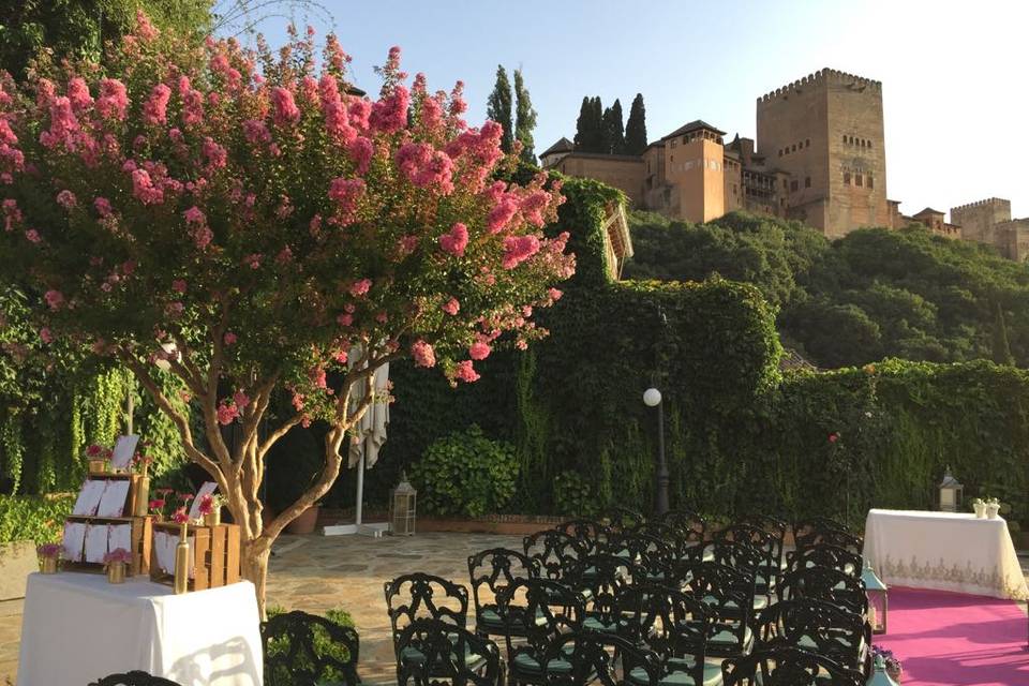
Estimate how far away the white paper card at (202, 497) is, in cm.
369.7
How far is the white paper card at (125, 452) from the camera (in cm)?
400.8
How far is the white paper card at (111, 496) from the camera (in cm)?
384.2
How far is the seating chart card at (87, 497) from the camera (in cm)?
392.8
